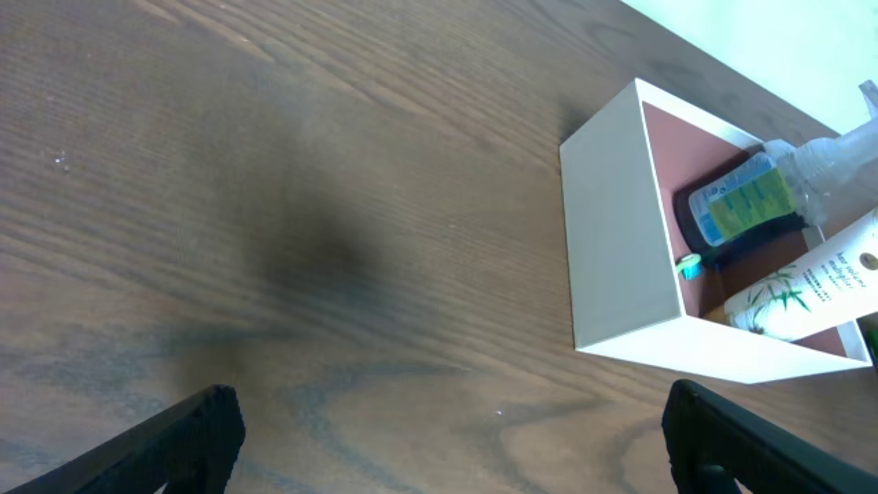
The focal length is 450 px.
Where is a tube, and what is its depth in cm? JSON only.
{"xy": [818, 294], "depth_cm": 30.2}
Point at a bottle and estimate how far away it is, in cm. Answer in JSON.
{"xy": [738, 207], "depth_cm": 37.5}
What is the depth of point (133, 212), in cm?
23.3
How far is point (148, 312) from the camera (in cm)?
21.8
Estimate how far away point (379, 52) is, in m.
0.357
